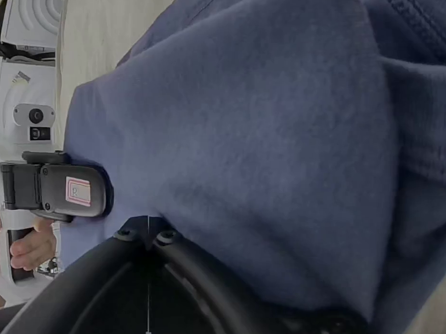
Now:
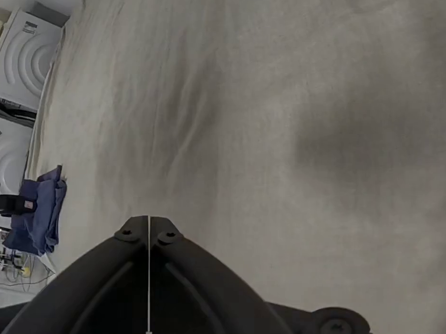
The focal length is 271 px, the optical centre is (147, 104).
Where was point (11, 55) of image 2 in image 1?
[25, 2]
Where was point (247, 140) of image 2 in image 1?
out of view
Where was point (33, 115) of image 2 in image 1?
[54, 55]
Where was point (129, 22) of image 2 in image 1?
out of view
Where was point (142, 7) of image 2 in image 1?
out of view
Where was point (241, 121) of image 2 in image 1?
out of view
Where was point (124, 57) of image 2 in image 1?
out of view
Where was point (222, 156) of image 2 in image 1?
out of view
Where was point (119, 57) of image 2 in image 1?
out of view
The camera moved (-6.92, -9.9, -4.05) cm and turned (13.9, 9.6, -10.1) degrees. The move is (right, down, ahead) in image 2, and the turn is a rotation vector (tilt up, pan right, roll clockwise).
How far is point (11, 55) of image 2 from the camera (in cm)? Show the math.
Same point in image 1: (25, 2)
Lens distortion: too large to triangulate
Estimated depth ≈ 139.4 cm
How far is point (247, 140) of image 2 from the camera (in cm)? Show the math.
Same point in image 1: out of view, so can't triangulate
Estimated depth ≈ 20.7 cm
